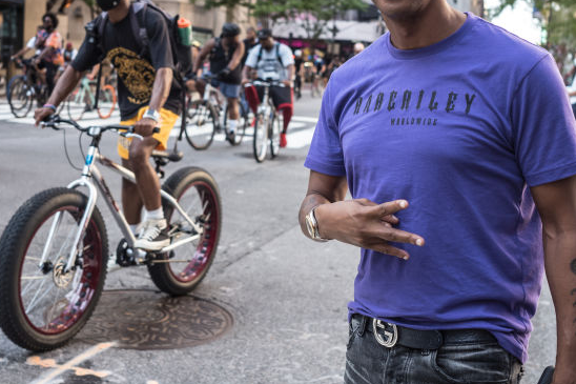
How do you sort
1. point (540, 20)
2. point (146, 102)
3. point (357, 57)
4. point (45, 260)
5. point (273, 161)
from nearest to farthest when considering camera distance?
1. point (357, 57)
2. point (45, 260)
3. point (146, 102)
4. point (273, 161)
5. point (540, 20)

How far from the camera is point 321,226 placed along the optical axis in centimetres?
208

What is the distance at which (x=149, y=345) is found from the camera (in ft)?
15.4

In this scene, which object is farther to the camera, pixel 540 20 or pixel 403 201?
pixel 540 20

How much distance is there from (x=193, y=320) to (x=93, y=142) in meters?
1.19

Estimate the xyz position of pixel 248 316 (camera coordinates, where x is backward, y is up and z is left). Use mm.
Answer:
(-5400, -746, 239)

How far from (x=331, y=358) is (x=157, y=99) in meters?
1.89

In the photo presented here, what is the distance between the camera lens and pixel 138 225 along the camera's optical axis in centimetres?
565

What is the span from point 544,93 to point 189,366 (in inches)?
117

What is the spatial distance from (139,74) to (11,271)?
6.26ft

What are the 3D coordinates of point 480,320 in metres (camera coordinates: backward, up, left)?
(-1.89, -0.27, -0.40)

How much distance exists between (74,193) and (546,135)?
10.5ft

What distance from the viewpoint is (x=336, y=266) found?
6.93m

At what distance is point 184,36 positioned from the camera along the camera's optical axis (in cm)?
601

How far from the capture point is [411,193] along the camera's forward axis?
1909mm

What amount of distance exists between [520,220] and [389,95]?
40 centimetres

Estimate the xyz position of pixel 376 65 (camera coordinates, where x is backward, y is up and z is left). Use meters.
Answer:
(-2.07, 0.30, -0.21)

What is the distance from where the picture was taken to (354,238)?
1.95 meters

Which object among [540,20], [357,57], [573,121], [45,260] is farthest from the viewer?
[540,20]

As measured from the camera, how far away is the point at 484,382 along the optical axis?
1879 mm

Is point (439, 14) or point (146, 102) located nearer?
point (439, 14)

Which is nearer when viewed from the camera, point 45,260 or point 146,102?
point 45,260

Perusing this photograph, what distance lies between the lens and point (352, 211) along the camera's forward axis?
1928mm
